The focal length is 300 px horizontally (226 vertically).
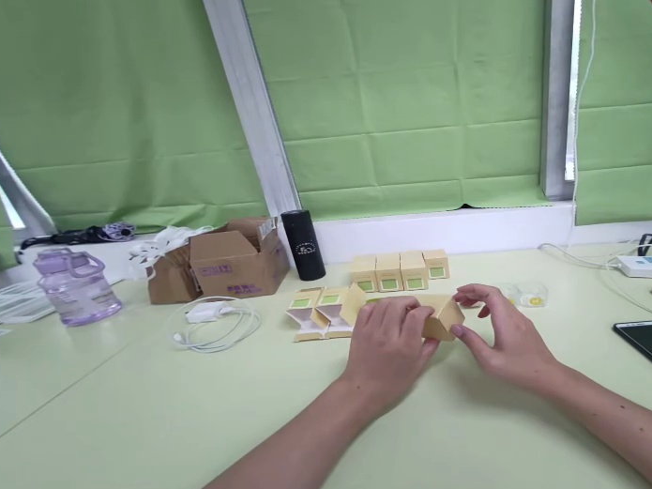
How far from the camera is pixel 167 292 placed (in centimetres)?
81.6

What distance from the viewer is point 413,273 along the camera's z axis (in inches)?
24.16

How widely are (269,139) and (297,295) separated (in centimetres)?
52.7

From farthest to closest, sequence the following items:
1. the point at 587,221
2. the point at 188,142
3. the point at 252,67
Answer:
the point at 188,142 → the point at 252,67 → the point at 587,221

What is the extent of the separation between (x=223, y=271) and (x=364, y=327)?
443 millimetres

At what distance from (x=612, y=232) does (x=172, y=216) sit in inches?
50.02

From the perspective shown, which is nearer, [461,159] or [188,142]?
[461,159]

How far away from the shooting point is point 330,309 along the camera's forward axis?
58.2 centimetres

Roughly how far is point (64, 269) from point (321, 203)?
569 millimetres

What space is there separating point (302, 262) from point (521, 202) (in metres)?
0.633

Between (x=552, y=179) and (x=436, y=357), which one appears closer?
(x=436, y=357)

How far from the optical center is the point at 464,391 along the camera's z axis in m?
0.365

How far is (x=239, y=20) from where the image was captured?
0.665m

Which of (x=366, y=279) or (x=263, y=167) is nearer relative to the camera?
(x=366, y=279)

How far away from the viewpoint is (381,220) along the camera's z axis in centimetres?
82.1

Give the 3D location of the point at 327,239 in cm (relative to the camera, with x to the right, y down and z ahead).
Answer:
(0.9, -1.8, 84.9)

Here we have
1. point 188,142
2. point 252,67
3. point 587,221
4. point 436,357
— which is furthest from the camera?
point 188,142

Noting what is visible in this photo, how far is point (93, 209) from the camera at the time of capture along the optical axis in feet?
3.677

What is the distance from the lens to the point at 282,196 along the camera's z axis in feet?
2.870

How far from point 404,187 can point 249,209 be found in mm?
461

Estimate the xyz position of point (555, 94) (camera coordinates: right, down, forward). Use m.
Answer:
(0.549, -0.480, 0.574)

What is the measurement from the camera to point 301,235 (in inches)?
28.47

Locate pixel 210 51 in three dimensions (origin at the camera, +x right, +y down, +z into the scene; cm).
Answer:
(-27.1, -60.8, 71.6)
